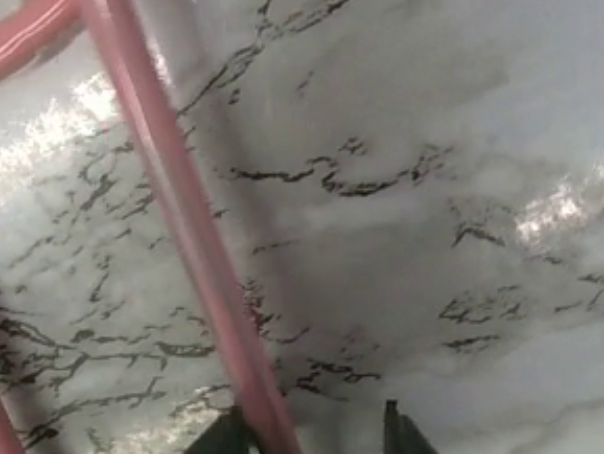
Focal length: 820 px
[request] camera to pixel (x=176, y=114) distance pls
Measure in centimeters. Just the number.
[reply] 13.3
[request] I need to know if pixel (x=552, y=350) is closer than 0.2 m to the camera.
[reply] yes
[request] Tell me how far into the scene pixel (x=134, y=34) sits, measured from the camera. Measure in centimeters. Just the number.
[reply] 11.9
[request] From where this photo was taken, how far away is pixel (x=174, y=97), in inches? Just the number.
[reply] 5.2
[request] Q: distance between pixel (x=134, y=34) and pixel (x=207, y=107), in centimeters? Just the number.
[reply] 1.8
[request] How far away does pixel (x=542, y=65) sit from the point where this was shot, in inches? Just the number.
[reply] 5.0
